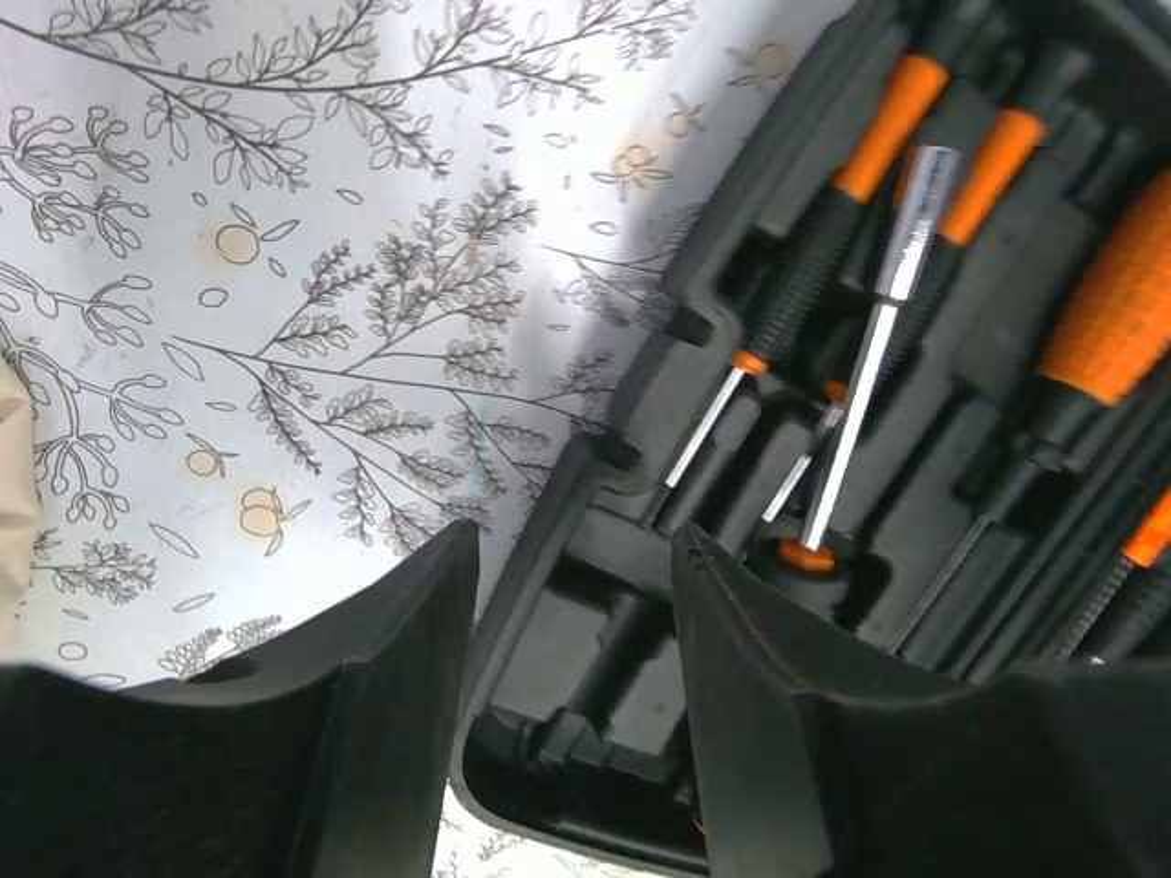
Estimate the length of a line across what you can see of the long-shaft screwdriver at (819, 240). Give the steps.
Physical size ≈ 1.3 cm
Endpoints: (795, 226), (843, 254)
Apparent size = √((843 - 795)² + (254 - 226)²) = 56 px
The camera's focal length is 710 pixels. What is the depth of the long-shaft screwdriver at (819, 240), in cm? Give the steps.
Depth = focal length · physical size / apparent size = 710 · 1.3 / 56 = 16.5 cm
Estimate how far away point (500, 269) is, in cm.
17.5
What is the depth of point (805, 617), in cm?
9.4
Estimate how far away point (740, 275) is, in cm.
16.4
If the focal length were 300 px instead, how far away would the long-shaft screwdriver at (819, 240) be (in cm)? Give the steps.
Depth = focal length · physical size / apparent size = 300 · 1.3 / 56 = 7.0 cm
